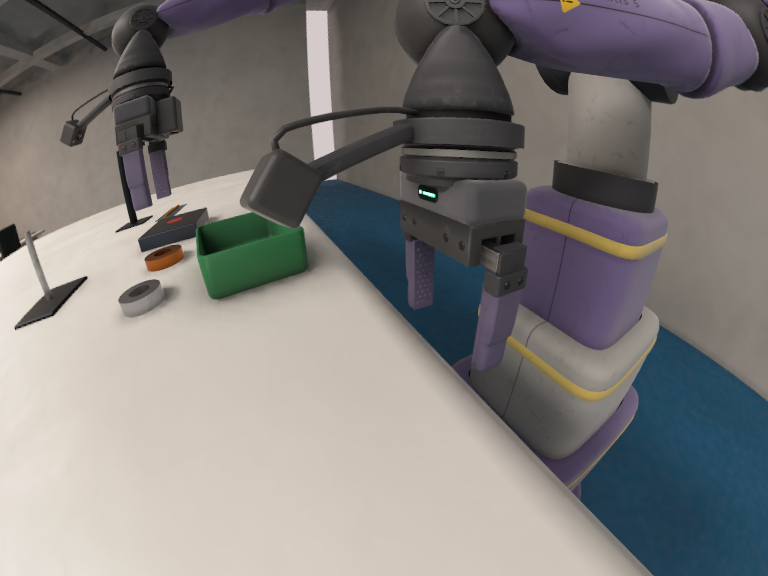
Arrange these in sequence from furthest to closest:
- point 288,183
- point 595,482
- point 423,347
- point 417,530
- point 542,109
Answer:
point 542,109 → point 595,482 → point 423,347 → point 288,183 → point 417,530

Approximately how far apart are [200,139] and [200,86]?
103.1 centimetres

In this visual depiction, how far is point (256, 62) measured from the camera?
408.9cm

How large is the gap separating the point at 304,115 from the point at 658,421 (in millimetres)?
6224

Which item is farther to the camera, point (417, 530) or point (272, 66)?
point (272, 66)

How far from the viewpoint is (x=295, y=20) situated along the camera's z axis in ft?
12.937

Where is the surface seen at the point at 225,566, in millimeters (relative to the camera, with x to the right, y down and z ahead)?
(-45, 80, 51)

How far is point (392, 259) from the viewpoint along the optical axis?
2130 millimetres

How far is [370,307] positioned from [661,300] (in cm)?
188.0

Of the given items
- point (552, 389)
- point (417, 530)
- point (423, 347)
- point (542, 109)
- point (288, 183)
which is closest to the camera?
point (417, 530)

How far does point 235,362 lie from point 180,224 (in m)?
0.312

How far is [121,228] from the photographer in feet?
1.608

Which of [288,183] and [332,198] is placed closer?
[288,183]

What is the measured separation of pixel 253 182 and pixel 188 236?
0.320 m

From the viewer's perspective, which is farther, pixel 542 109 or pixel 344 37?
pixel 344 37

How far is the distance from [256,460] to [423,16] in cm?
19.1

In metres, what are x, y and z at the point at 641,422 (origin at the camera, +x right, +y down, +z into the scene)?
(0.955, 0.499, 0.747)

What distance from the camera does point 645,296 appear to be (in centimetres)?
25.2

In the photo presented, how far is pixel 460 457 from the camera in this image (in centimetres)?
8.8

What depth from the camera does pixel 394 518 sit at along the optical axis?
0.070 m

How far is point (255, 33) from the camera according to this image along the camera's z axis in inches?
149.09

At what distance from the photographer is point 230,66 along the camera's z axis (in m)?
3.921

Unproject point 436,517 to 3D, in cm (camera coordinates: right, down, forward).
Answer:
(1.5, 6.7, 6.9)
